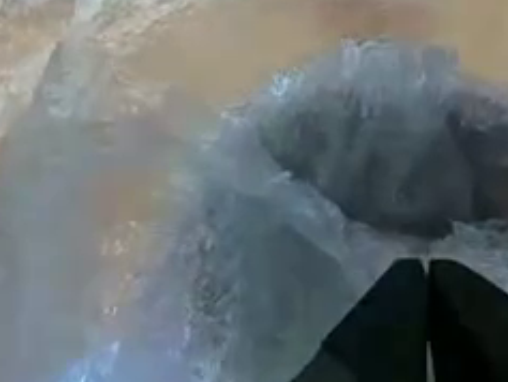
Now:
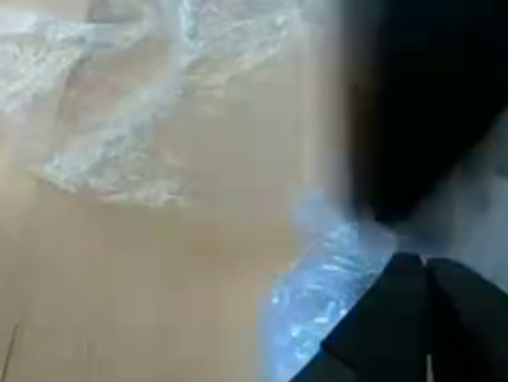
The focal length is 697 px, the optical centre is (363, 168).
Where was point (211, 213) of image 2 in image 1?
[105, 167]
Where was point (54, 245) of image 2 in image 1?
out of view
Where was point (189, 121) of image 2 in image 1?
[94, 78]
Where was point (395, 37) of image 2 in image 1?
moved
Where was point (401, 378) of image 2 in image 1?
on the gripper
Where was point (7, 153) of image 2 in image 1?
out of view
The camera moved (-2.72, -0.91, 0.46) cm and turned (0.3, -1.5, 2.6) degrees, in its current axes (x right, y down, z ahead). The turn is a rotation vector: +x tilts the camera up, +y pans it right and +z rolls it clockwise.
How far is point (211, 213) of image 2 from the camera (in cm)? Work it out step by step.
Same point in image 1: (105, 167)
Lens distortion: small
With the camera's turn undone = (105, 167) rotated by (-0.3, 1.5, -2.6) degrees = (126, 182)
Parallax in x = 126 - 211 = -85 px
Pixels from centre = 126 - 363 = -237 px
Depth = (focal length * move right - pixels from centre * move ahead) / parallax = (697 * (-2.72) - (-237) * 0.46) / (-85) = (-1895.84 - (-109.02)) / (-85) = -1786.82 / (-85) = 21.0 cm
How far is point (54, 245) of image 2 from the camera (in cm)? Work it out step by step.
Same point in image 1: out of view, so can't triangulate
Depth by eye: about 19.9 cm
